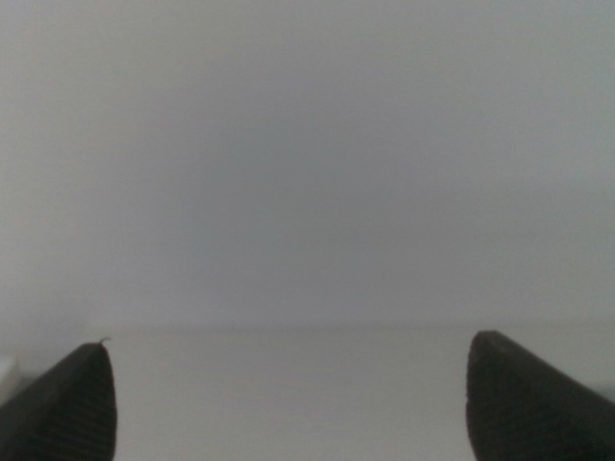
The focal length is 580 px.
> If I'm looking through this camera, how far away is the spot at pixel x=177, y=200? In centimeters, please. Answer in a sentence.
It's about 64.6 cm away.
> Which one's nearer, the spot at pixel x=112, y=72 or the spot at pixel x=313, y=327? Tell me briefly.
The spot at pixel x=112, y=72, I think.
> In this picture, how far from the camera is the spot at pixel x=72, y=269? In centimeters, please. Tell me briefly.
Close to 66.4 cm.
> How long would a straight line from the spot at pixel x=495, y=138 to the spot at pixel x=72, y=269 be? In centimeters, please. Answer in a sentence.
The distance is about 50.1 cm.
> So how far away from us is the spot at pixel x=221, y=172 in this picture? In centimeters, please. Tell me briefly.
Approximately 63.9 cm.
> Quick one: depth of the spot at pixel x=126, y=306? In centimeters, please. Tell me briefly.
Approximately 68.5 cm.
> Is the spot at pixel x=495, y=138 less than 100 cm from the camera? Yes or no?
yes
